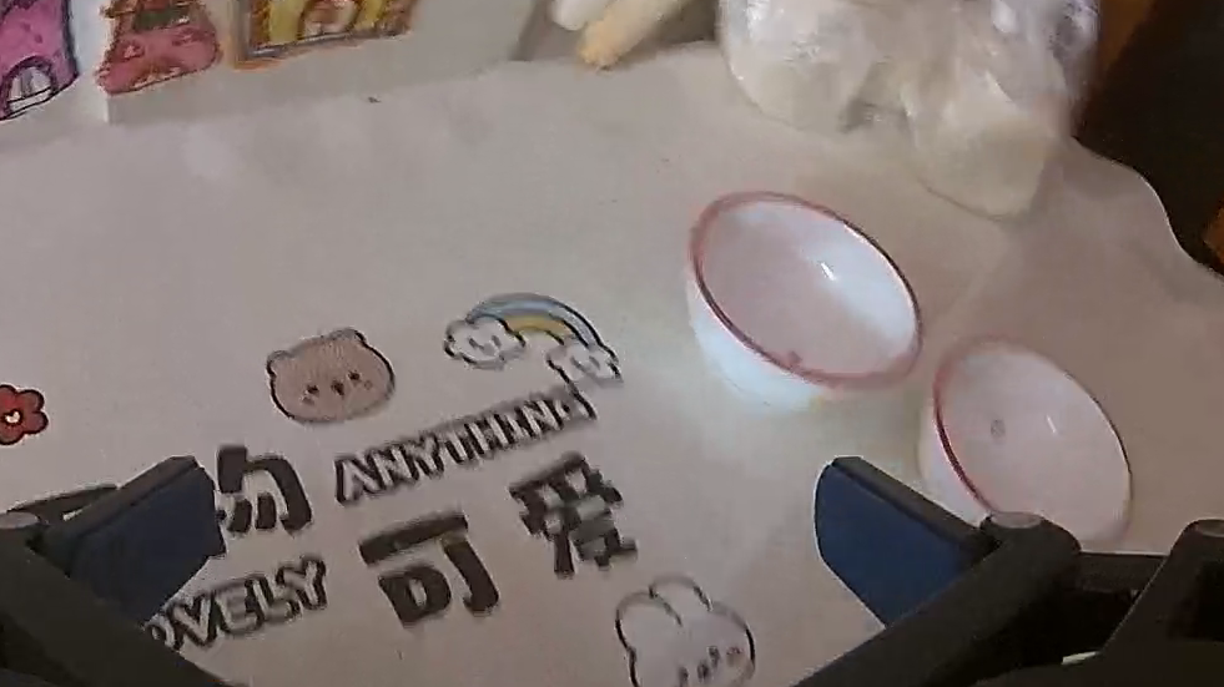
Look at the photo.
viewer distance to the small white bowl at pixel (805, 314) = 13.2 in.
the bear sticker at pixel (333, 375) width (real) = 1.5 in.
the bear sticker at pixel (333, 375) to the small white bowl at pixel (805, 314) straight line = 6.8 in.
